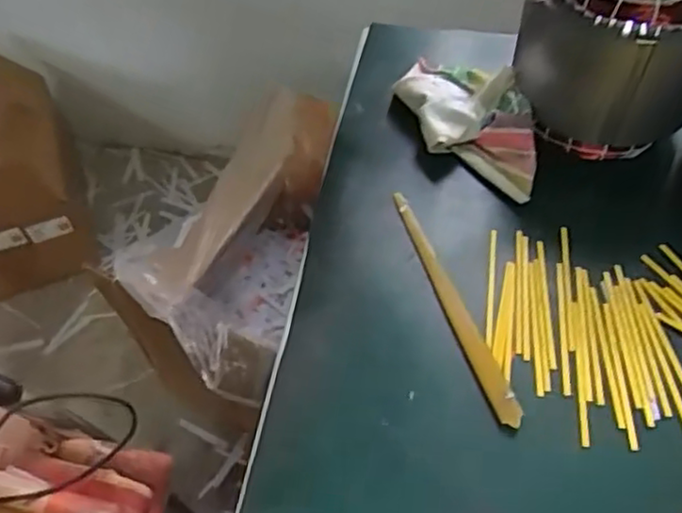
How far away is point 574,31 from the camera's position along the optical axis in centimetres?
50.9

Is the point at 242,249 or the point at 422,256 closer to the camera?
the point at 422,256

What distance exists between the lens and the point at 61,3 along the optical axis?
1.322 metres

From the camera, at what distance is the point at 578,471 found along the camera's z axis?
1.410 ft

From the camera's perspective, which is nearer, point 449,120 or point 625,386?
point 625,386

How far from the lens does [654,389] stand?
0.454m

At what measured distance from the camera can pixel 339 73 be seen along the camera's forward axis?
1191 millimetres

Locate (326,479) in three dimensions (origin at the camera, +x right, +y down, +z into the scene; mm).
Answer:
(-9, 142, 427)

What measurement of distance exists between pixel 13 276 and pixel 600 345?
126.2 cm

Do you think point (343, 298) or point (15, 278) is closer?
point (343, 298)

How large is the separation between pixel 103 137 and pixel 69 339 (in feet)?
1.614

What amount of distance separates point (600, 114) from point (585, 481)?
0.912 ft

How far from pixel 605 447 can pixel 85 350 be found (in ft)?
3.600

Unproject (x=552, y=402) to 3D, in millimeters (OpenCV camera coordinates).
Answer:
(144, 99, 456)

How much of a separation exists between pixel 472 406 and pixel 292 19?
0.875 meters

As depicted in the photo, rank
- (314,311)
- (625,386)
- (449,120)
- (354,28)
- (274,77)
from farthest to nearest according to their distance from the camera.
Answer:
(274,77)
(354,28)
(449,120)
(314,311)
(625,386)

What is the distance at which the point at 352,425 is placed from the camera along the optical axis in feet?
1.473

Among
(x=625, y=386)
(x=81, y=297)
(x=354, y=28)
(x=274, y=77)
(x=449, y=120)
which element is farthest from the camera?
(x=81, y=297)

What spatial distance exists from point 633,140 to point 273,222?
0.760 metres

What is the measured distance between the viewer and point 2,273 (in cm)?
138.8

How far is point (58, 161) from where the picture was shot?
1.508 metres

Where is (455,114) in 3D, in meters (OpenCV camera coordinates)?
(0.097, -0.121, 0.570)

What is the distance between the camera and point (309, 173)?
116.8cm
